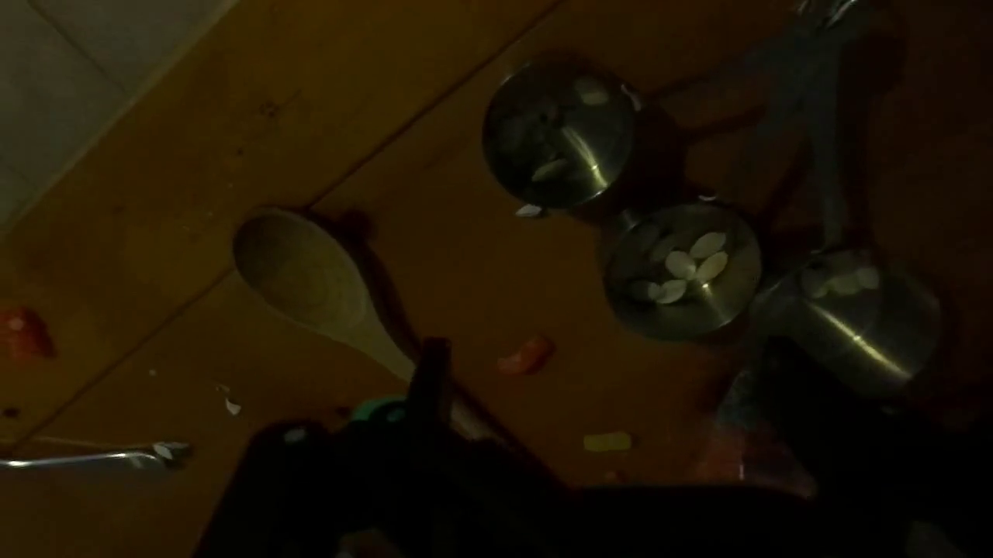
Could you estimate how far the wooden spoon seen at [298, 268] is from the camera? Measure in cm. 28.7 centimeters
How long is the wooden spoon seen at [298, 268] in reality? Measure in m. 0.091 meters
